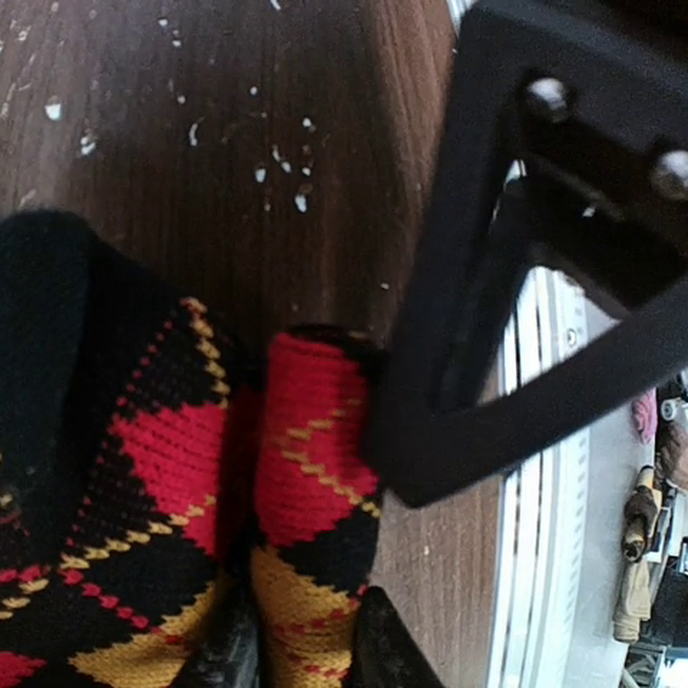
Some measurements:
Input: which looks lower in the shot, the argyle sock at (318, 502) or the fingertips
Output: the fingertips
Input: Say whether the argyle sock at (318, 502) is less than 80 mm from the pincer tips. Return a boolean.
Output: true
